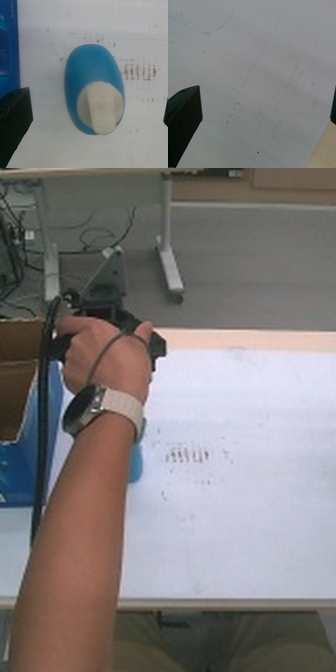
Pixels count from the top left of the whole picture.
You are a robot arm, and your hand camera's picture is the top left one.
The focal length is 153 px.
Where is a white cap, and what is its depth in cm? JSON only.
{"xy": [101, 107], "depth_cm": 9.7}
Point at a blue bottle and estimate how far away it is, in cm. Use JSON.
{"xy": [94, 92], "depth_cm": 10.1}
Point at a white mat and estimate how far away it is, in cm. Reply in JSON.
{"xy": [151, 31], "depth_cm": 28.8}
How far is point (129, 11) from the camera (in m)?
0.28
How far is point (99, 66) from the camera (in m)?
0.12
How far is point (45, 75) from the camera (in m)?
0.29
